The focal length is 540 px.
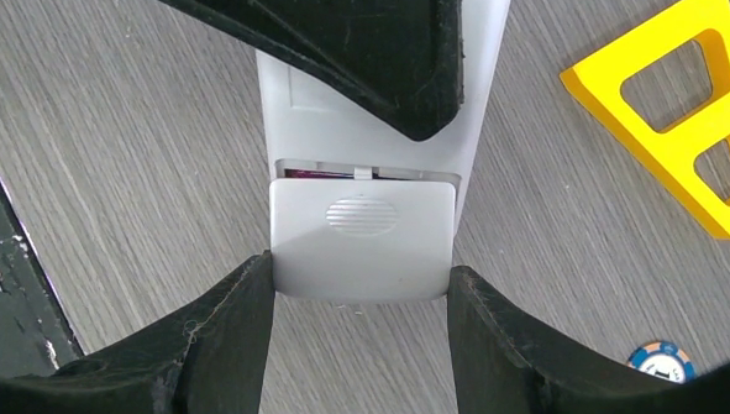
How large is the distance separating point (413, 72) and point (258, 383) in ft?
0.265

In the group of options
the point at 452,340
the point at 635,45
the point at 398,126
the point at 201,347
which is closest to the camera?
the point at 201,347

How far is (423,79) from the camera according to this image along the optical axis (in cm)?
10.8

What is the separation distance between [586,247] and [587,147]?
53 millimetres

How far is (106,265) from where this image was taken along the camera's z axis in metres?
0.252

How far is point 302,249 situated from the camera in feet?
0.467

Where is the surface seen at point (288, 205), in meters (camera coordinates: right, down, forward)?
(-0.020, 0.000, 0.140)

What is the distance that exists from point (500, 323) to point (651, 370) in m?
0.229

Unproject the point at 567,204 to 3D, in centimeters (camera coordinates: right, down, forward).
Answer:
(10.6, -0.1, 27.8)

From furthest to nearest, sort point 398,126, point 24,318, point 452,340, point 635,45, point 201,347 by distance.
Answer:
point 635,45 > point 24,318 > point 452,340 > point 398,126 > point 201,347

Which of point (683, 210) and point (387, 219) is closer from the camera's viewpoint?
point (387, 219)

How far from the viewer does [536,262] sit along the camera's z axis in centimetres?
27.5

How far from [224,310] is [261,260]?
0.039 m

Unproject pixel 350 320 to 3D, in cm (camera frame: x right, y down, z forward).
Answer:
(-0.7, 5.6, 26.4)

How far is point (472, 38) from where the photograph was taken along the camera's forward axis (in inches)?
4.35

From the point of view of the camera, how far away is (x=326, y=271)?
5.66 inches

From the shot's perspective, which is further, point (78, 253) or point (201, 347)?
point (78, 253)

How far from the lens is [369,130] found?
0.135 m

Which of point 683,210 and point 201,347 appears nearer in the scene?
point 201,347

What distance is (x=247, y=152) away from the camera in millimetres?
261

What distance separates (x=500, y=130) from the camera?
27.5 centimetres

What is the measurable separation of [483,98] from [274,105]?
0.051m

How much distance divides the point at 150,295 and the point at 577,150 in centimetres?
22.7
